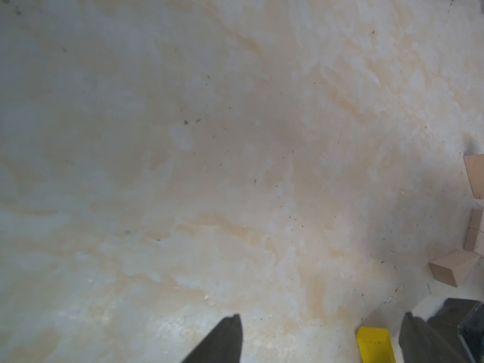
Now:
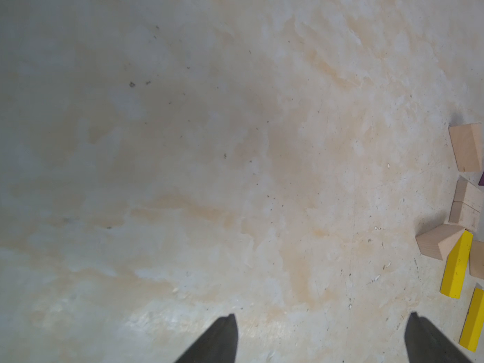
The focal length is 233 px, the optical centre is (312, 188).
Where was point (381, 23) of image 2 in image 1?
[398, 63]
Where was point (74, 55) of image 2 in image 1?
[145, 101]
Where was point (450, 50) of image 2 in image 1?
[466, 84]
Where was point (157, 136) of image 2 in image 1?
[202, 164]
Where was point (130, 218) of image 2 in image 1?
[175, 233]
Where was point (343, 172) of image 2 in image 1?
[358, 198]
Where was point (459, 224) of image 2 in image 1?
[474, 251]
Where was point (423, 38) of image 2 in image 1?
[438, 74]
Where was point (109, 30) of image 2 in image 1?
[172, 80]
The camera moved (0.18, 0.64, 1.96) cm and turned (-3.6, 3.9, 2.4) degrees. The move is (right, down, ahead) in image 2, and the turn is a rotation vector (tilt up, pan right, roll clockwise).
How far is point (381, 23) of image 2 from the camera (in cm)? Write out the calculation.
Match in image 1: (398, 63)
Lens distortion: small, but non-square pixels can throw off triangulation
Estimated depth ≈ 23.2 cm
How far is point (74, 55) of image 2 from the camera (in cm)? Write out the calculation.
Match in image 1: (145, 101)
Lens distortion: small, but non-square pixels can throw off triangulation
Estimated depth ≈ 11.7 cm
